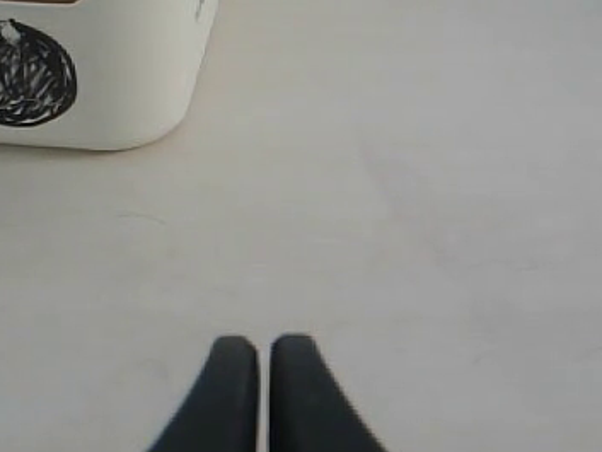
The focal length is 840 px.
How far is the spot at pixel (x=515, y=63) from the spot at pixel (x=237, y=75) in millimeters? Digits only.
192
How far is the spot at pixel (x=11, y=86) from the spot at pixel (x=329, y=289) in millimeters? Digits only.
197
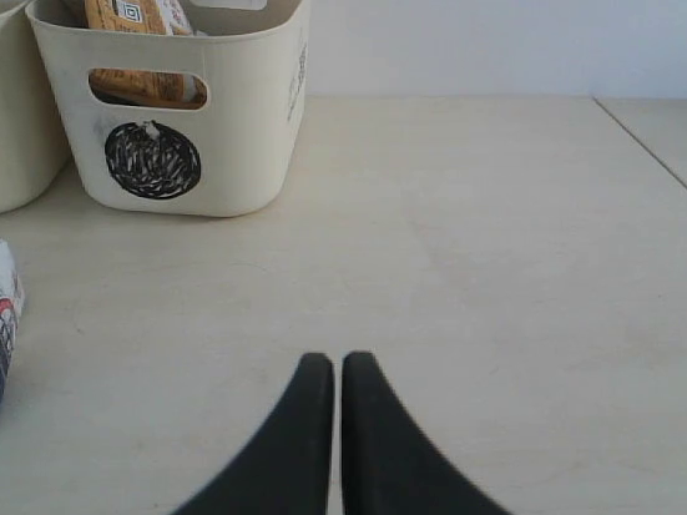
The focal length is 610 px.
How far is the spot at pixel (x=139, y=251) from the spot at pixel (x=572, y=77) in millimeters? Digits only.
494
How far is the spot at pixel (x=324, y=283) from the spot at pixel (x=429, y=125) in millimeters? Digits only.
266
